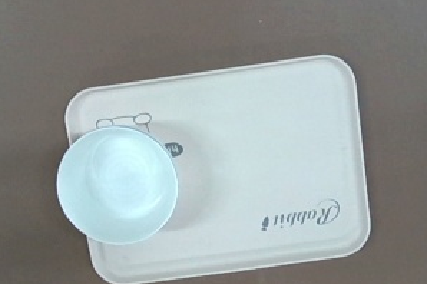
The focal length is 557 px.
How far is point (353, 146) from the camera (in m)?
0.592
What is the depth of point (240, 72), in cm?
58.2
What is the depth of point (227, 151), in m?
0.595
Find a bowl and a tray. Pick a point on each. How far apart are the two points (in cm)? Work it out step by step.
Bowl: at (116, 187), depth: about 58.6 cm
Tray: at (287, 135), depth: about 59.1 cm
Difference in the image plane: about 18.8 cm
Depth difference = 59.1 - 58.6 = 0.5 cm
Straight-line distance = sqrt(difference in the image plane^2 + depth difference^2) = sqrt(18.8^2 + 0.5^2) = 18.8 cm
